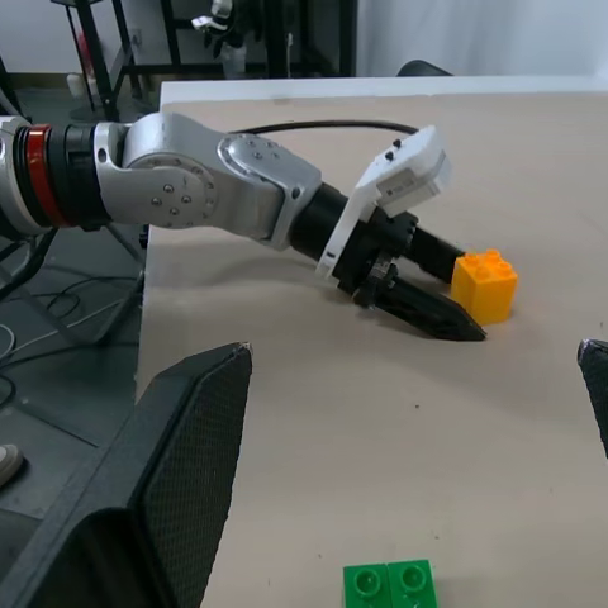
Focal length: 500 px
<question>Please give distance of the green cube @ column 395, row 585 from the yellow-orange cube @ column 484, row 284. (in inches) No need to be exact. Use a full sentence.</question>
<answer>distance from the green cube @ column 395, row 585 to the yellow-orange cube @ column 484, row 284 is roughly 8 inches</answer>
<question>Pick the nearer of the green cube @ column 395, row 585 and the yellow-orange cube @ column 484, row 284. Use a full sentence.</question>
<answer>Between the green cube @ column 395, row 585 and the yellow-orange cube @ column 484, row 284, the one closer to the camera is the green cube.</answer>
